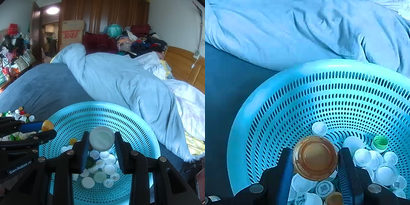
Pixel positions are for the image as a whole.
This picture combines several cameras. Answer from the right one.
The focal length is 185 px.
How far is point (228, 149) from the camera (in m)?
0.200
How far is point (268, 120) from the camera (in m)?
0.290
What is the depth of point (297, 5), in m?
0.626
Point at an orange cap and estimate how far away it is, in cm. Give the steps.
Position in the image: (315, 158)
Endpoints: (315, 135), (315, 181)
Size in the image = 181 - 135 = 46 px
Actual size ~ 3.0 cm
Depth = focal length * actual size / size in the image = 185 * 3.0 / 46 = 12.1 cm
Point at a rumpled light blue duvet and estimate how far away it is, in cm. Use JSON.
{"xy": [298, 18], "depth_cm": 54.7}
